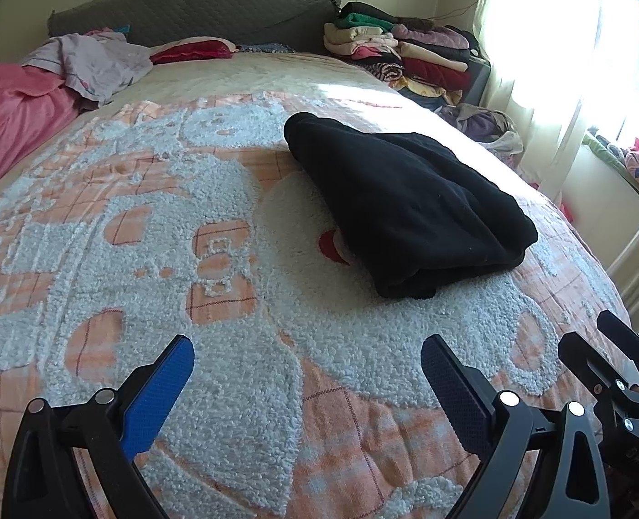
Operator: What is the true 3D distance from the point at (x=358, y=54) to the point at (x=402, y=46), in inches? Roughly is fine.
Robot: 11in
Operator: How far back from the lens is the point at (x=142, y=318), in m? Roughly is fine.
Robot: 0.16m
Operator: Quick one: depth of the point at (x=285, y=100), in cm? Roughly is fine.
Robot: 54cm
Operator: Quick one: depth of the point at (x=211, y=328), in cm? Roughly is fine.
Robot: 16cm
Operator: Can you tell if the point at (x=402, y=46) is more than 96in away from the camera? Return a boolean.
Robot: False
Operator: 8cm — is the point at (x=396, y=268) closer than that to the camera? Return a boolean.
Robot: False
